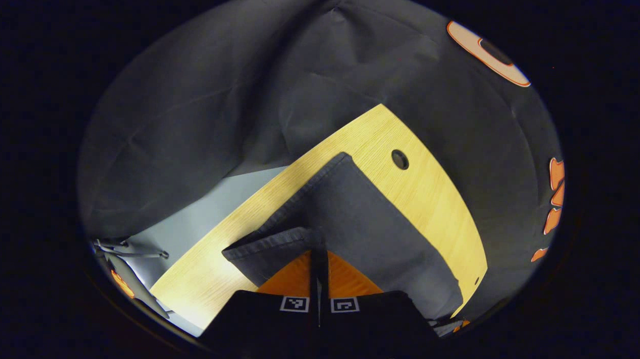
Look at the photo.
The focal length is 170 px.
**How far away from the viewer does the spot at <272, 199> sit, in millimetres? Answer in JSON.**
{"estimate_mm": 238}

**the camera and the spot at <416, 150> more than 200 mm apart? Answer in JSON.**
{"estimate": true}

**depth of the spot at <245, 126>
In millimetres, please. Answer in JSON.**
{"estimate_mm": 591}

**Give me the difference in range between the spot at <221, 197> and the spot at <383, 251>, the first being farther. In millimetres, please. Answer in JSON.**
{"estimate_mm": 603}

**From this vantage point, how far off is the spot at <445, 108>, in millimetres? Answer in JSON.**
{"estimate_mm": 284}

